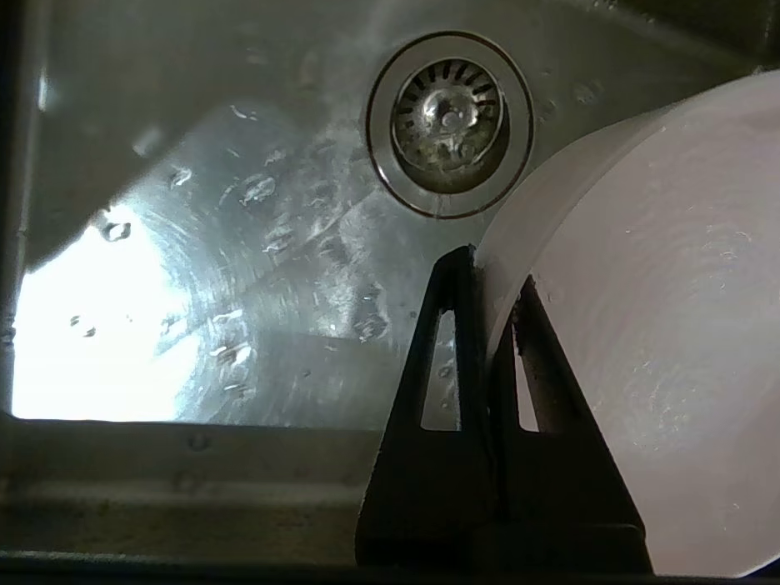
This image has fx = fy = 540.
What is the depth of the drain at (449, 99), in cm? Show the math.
True span ≈ 11.6 cm
Edge pixels: (449, 33), (449, 217)
Span in the image = 217 − 33 = 184 px
Distance from the camera = focal length × true span / span in the image = 540 × 11.6 / 184 = 34.0 cm
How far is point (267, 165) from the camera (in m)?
0.330
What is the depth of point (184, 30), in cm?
29.6
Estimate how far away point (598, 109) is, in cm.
38.5
